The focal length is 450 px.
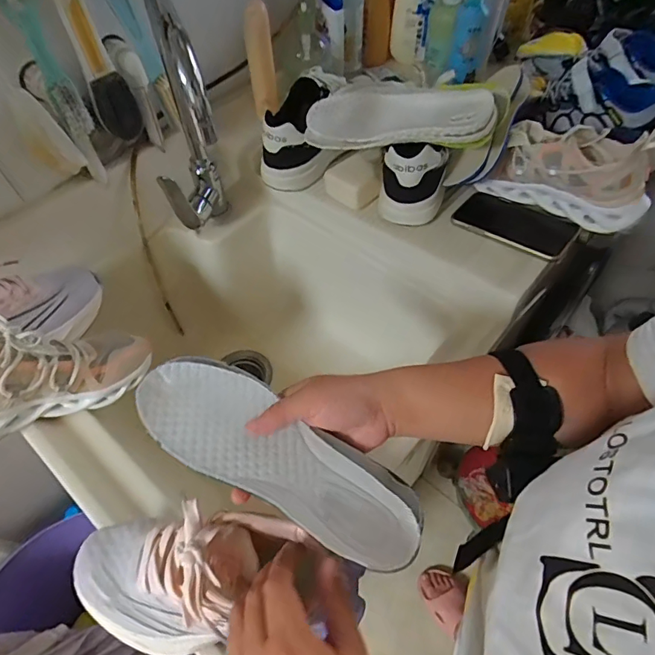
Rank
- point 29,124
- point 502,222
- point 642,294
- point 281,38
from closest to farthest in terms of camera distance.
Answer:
point 29,124 < point 502,222 < point 281,38 < point 642,294

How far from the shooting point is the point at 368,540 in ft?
1.010

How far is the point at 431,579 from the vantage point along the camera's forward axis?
118.6 cm

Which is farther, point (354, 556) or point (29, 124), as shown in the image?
point (29, 124)

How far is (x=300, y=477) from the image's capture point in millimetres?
322

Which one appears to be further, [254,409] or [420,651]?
[420,651]

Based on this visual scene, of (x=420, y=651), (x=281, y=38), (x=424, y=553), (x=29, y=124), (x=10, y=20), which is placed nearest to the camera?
(x=10, y=20)

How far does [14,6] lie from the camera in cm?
47.0

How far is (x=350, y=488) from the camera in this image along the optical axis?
0.330 meters

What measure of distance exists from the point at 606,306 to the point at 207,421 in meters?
1.604

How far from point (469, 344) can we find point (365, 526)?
0.346 m

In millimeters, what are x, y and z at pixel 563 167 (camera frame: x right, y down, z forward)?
(295, -201, 559)

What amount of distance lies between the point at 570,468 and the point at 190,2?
2.911 feet

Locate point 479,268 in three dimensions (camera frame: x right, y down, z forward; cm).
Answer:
(19.6, -7.6, 57.4)

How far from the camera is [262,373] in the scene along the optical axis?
0.857 m

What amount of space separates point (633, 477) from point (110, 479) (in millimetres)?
480

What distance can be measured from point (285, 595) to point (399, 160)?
0.492 metres

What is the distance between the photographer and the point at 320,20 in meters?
0.749

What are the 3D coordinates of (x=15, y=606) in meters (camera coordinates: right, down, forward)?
(-0.651, 0.583, 0.932)

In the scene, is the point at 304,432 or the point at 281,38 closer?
the point at 304,432

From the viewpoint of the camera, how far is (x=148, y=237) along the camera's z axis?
705 millimetres

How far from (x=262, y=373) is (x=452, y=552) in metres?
0.806

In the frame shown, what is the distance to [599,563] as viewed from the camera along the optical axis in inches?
8.88
